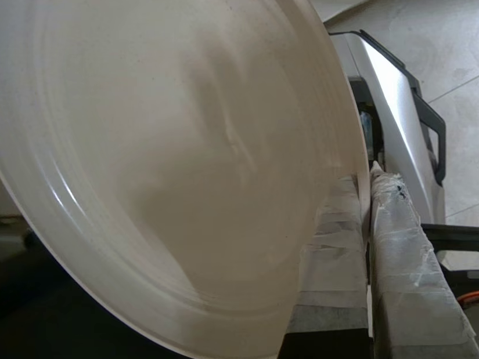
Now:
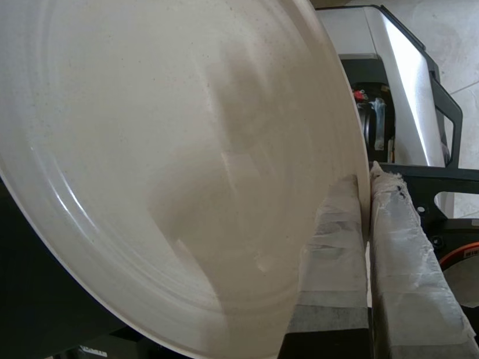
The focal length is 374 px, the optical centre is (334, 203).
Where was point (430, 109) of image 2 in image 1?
[415, 123]
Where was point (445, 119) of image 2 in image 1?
[429, 130]
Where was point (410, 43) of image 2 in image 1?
[390, 62]
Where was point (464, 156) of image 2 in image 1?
[450, 158]
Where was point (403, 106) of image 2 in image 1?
[389, 122]
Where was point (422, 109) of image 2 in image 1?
[407, 124]
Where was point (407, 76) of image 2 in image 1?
[390, 94]
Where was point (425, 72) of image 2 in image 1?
[407, 89]
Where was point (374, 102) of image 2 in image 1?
[361, 115]
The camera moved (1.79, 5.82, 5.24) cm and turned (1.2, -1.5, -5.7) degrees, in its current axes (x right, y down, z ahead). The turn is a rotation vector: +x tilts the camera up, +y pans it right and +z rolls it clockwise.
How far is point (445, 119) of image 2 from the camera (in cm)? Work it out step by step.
Same point in image 1: (429, 130)
Lens distortion: small
Corrected for the turn = (429, 130) rotated by (-1.2, 1.5, 5.7) degrees = (446, 148)
Shift in y = 148 - 119 = 29 px
Pixels from centre = 148 - 203 = -55 px
Depth = (focal length * move down - pixels from centre * move ahead) / shift = (374 * 5.82 - (-55) * 5.24) / 29 = (2176.68 - (-288.2)) / 29 = 2464.88 / 29 = 85.0 cm
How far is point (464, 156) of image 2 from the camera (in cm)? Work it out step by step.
Same point in image 1: (450, 158)
Lens distortion: small
Corrected for the turn = (450, 158) rotated by (-1.2, 1.5, 5.7) degrees = (464, 178)
Shift in y = 178 - 156 = 22 px
Pixels from centre = 178 - 203 = -25 px
Depth = (focal length * move down - pixels from centre * move ahead) / shift = (374 * 5.82 - (-25) * 5.24) / 22 = (2176.68 - (-131)) / 22 = 2307.68 / 22 = 104.9 cm
